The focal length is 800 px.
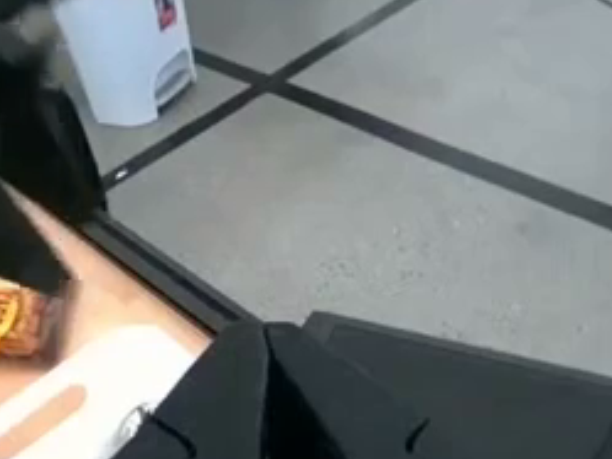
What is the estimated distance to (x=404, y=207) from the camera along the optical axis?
192.8 centimetres

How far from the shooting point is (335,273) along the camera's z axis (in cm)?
177.3

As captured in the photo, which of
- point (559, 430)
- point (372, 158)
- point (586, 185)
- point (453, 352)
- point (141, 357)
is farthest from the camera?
point (372, 158)

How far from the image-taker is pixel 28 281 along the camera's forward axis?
0.897 ft

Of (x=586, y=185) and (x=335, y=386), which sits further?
(x=586, y=185)

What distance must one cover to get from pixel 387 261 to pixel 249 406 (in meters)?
1.72

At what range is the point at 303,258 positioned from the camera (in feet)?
5.96

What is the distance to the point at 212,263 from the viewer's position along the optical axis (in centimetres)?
184.1

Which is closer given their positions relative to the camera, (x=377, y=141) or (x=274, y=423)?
(x=274, y=423)

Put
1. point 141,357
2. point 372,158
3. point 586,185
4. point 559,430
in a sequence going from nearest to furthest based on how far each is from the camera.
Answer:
point 141,357 < point 559,430 < point 586,185 < point 372,158

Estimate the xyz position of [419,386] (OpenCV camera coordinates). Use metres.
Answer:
(0.117, 0.170, 0.892)

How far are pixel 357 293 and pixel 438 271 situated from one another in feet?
0.59

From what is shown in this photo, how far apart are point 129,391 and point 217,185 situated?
1715 millimetres

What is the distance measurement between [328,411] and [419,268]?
170.1 centimetres

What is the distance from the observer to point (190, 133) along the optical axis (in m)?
2.29

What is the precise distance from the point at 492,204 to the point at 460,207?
70 millimetres

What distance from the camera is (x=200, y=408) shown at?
0.08 metres

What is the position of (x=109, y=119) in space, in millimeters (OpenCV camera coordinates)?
(-606, -338, 2365)

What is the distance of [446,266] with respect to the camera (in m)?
1.76

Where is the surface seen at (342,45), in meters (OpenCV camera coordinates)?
(0.107, -0.593, 2.589)

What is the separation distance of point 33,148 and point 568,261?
156.7 centimetres

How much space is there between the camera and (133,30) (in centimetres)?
218.2

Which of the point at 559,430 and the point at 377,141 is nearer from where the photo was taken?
the point at 559,430
